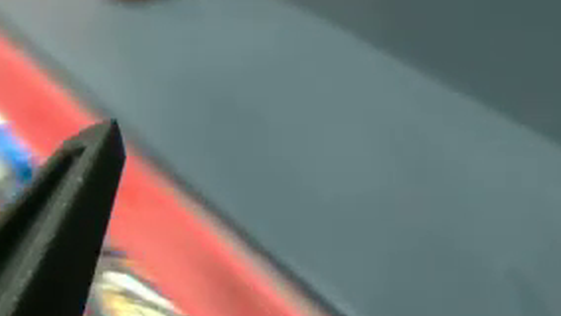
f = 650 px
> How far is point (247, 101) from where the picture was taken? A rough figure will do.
32 centimetres.
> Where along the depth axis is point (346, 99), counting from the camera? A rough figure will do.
32 centimetres.
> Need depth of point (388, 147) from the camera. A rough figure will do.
30 centimetres.
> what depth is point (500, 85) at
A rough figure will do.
32 centimetres.
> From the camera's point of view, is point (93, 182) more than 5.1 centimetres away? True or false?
True.
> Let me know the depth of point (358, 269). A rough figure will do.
25 centimetres.
